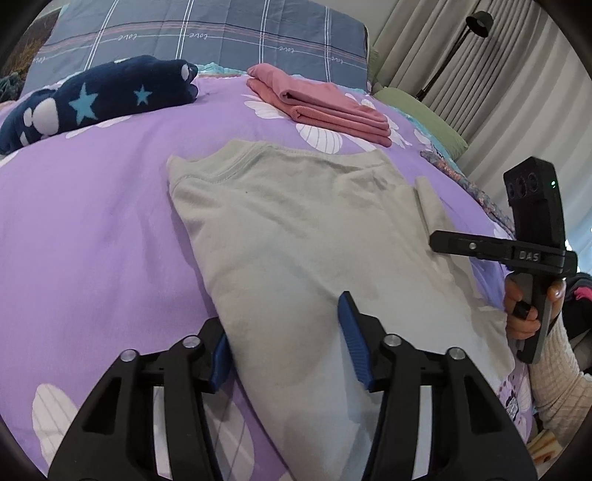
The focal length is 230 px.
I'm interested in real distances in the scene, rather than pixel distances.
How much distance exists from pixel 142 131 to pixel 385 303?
242 millimetres

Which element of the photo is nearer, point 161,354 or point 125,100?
point 161,354

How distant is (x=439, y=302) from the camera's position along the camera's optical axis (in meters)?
0.140

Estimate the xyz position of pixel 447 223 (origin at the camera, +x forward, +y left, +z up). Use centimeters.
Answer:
(18.3, -14.8, 1.7)

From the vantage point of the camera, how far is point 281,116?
248 mm

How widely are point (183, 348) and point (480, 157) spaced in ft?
4.227

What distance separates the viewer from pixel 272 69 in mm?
300

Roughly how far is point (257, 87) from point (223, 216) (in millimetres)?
354

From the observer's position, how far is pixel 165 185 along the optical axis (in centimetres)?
13.3

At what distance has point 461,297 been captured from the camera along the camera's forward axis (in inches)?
5.93

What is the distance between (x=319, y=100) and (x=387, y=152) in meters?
0.127

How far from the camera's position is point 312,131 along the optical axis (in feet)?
0.807

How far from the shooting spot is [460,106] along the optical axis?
75.6 cm

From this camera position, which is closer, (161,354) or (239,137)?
(161,354)

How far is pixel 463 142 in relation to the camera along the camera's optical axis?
719mm

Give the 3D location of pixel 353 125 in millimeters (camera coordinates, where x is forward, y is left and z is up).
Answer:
(286, -85, 162)

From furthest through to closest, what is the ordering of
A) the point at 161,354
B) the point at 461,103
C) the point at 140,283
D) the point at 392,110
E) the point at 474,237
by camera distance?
1. the point at 461,103
2. the point at 392,110
3. the point at 474,237
4. the point at 140,283
5. the point at 161,354
